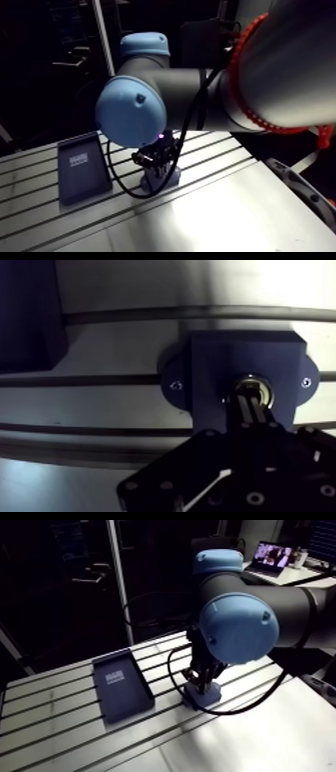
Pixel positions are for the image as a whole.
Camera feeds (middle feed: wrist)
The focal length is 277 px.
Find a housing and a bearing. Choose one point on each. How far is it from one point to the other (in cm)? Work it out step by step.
Housing: pixel (211, 371), depth ≈ 17.4 cm
Bearing: pixel (262, 386), depth ≈ 17.5 cm
Gap across the image ≈ 3.5 cm
Depth gap = 17.5 − 17.4 = 0.1 cm
Distance = √(gap across the image² + depth gap²) = √(3.5² + 0.1²) = 3.5 cm
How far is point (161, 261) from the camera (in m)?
0.165
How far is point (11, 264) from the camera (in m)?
0.154
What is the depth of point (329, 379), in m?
0.210
